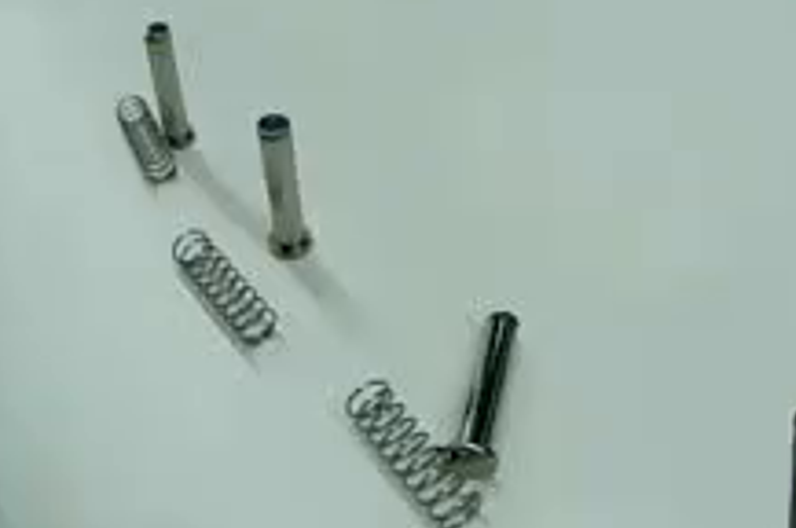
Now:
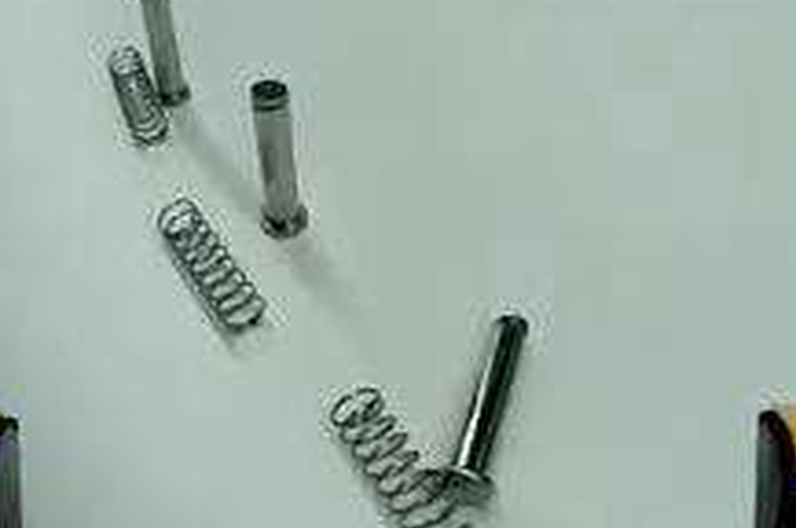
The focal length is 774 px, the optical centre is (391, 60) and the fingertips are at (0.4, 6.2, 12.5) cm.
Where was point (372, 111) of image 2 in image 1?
[367, 144]
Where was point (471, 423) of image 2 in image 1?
[472, 407]
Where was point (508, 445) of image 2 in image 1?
[507, 425]
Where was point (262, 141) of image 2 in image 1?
[268, 170]
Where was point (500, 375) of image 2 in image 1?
[495, 365]
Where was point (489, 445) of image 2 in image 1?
[490, 425]
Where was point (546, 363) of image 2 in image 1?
[537, 355]
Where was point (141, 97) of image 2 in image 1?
[149, 140]
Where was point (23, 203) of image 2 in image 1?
[44, 240]
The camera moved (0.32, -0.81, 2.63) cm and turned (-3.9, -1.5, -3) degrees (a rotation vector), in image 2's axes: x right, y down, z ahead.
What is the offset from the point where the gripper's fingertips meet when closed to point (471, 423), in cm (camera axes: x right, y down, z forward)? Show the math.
Same point in image 1: (472, 407)
Lens distortion: large, but it has little effect on this depth
Without the rotation = (472, 407) rotated by (3.9, 1.5, 3) degrees = (474, 351)
Disparity in y = 351 - 423 = -72 px
Pixels from centre = 351 - 60 = 291 px
Depth = (focal length * move down - pixels from centre * move ahead) / disparity = (774 * (-0.81) - 291 * 2.63) / (-72) = (-626.94 - 765.33) / (-72) = -1392.27 / (-72) = 19.3 cm
Right of the camera ≈ 2.2 cm
Down from the camera ≈ 9.9 cm
From the fingertips = (right, down, depth) - fingertips = (2.2, 9.9, 19.3) - (0.4, 6.2, 12.5) = (1.8, 3.7, 6.8) cm
Would the fingertips close on that exact spot? no
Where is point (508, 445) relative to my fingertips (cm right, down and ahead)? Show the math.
Same point in image 1: (507, 425)
Lens distortion: large, but it has little effect on this depth
Without the rotation = (507, 425) rotated by (3.9, 1.5, 3) degrees = (507, 370)
Disparity in y = 370 - 445 = -75 px
Pixels from centre = 370 - 60 = 310 px
Depth = (focal length * move down - pixels from centre * move ahead) / disparity = (774 * (-0.81) - 310 * 2.63) / (-75) = (-626.94 - 815.3) / (-75) = -1442.24 / (-75) = 19.2 cm
Right of the camera ≈ 3.2 cm
Down from the camera ≈ 10.6 cm
From the fingertips = (right, down, depth) - fingertips = (3.2, 10.6, 19.2) - (0.4, 6.2, 12.5) = (2.8, 4.4, 6.7) cm
Would the fingertips close on that exact spot? no
